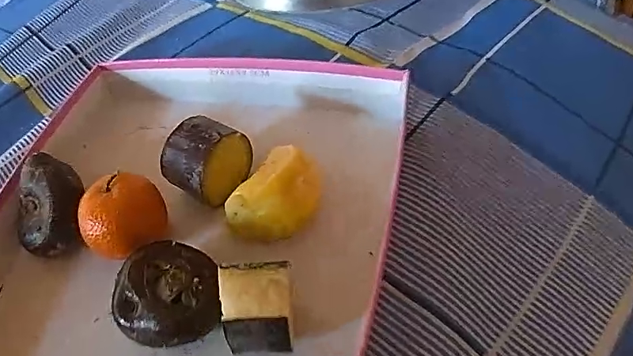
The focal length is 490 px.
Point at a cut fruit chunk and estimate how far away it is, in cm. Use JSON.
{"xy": [205, 158], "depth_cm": 20.5}
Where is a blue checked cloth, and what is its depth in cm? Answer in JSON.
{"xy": [596, 204], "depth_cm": 19.7}
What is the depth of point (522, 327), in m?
0.17
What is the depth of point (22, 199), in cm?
22.4
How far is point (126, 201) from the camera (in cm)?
20.0
